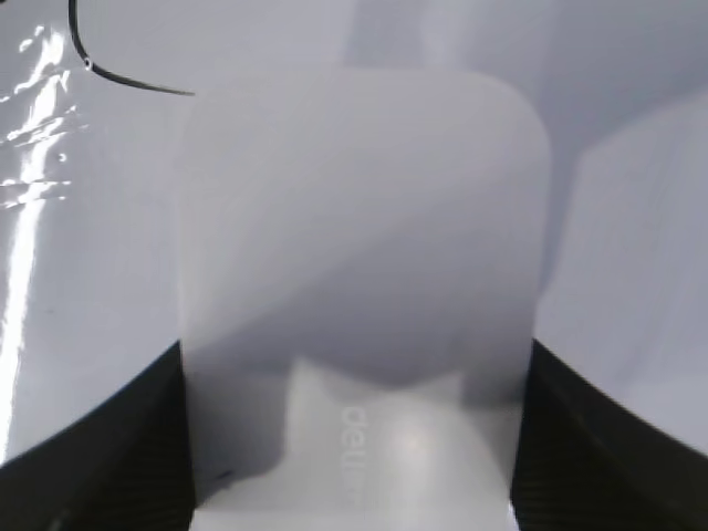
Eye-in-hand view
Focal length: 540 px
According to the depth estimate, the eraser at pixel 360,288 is 10cm from the camera.
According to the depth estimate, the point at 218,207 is 9cm from the camera.
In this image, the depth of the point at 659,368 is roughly 19cm.
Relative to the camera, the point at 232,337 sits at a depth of 10cm.
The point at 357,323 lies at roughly 10cm from the camera.
